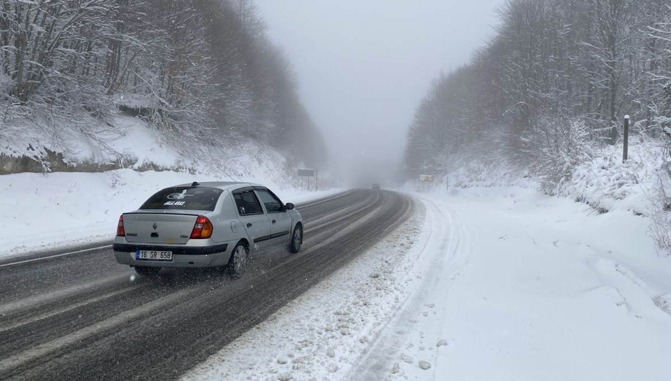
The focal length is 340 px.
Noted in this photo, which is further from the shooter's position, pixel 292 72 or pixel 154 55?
pixel 292 72

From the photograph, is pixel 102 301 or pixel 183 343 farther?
pixel 102 301

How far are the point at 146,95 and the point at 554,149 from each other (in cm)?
2265

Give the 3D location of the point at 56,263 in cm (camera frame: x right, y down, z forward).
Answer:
(-517, 135, 638)

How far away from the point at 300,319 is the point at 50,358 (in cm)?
238

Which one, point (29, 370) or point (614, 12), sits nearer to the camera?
point (29, 370)

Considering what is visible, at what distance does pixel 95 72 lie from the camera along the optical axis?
16.4 m

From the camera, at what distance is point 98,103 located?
15094 millimetres

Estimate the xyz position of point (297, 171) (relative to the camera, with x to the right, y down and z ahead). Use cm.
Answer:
(-386, -192, 3519)

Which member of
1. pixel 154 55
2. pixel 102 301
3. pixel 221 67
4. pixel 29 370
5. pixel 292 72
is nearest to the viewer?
pixel 29 370

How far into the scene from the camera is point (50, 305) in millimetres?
4301

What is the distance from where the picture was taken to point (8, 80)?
11.2 m

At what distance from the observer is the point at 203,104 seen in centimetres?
2244

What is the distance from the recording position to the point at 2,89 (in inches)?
446

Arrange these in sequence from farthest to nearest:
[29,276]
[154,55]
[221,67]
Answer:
1. [221,67]
2. [154,55]
3. [29,276]

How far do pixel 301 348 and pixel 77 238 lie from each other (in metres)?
8.31

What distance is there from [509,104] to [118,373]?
1461 inches

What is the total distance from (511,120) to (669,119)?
97.8ft

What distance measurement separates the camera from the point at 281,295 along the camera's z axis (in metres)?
4.97

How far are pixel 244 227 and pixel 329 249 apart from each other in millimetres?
2767

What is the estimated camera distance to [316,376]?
293 centimetres

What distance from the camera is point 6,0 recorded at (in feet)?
34.8

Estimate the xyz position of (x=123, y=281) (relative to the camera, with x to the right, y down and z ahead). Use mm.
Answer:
(-3318, 1421, 5379)
